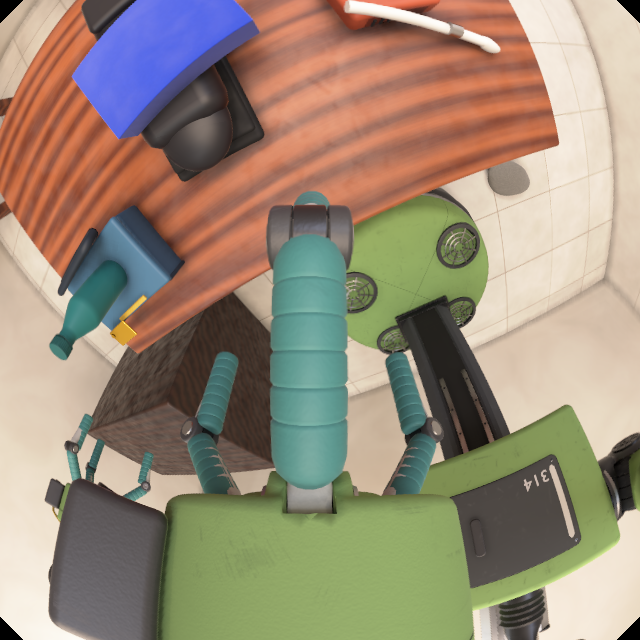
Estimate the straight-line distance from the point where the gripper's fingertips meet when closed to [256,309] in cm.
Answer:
95.1

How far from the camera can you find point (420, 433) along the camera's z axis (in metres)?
0.111

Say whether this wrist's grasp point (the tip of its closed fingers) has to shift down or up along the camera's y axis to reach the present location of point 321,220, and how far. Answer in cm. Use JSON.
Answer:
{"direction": "up", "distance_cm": 1.8}

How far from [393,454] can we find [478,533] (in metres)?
0.998

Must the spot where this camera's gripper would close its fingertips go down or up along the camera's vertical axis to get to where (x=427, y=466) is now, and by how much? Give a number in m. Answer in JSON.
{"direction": "down", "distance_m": 0.062}

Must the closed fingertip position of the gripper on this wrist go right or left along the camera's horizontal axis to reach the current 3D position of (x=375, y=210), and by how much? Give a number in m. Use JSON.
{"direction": "right", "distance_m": 0.087}

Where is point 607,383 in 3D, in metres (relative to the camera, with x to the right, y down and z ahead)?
(1.328, 0.293, 0.660)

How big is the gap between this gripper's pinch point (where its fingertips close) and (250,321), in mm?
923

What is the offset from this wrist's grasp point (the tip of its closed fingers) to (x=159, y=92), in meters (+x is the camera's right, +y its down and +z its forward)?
(-0.150, -0.219, 0.018)

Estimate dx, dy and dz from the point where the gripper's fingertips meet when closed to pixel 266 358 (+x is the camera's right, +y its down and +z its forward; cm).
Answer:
(-20.6, 15.1, 88.0)

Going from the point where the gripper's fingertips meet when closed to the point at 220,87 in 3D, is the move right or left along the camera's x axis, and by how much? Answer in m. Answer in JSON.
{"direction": "left", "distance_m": 0.105}

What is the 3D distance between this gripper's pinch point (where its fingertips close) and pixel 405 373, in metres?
0.058

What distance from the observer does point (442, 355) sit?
2.004 feet

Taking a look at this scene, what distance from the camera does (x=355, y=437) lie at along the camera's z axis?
127.2cm

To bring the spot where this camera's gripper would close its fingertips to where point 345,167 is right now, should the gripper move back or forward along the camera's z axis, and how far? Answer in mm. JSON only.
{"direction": "forward", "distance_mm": 190}

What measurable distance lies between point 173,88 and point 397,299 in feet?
2.311

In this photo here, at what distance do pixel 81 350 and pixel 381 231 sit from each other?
169.2 cm

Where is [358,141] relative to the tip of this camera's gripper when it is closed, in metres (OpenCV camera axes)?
(0.056, -0.243, 0.165)

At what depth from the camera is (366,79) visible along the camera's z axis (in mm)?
238

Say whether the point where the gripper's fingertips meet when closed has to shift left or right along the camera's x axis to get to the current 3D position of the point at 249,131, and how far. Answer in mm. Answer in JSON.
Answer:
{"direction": "left", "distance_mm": 85}
